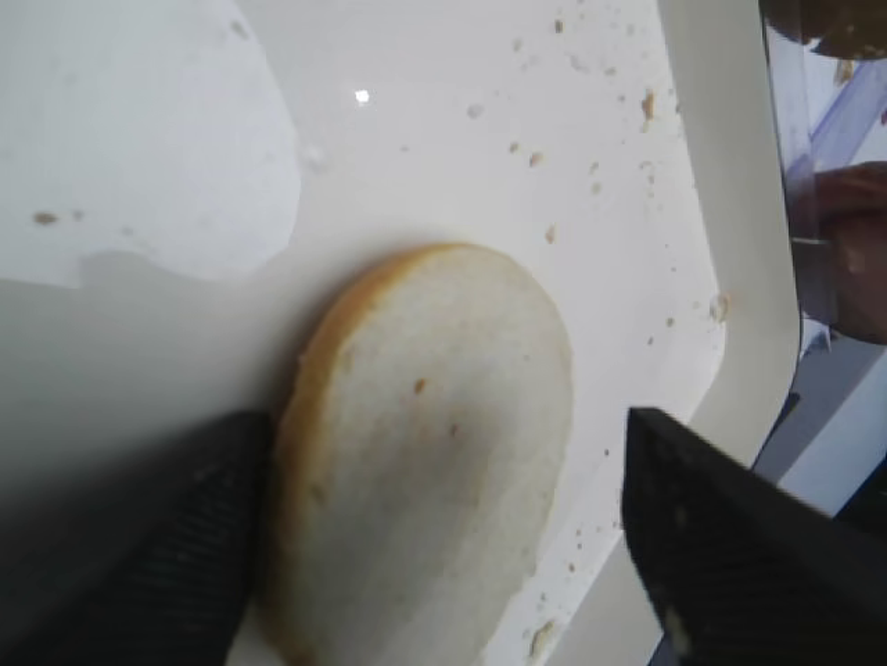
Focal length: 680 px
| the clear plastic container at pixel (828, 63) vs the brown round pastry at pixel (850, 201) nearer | brown round pastry |
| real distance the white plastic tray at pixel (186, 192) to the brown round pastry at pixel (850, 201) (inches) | 8.5 |
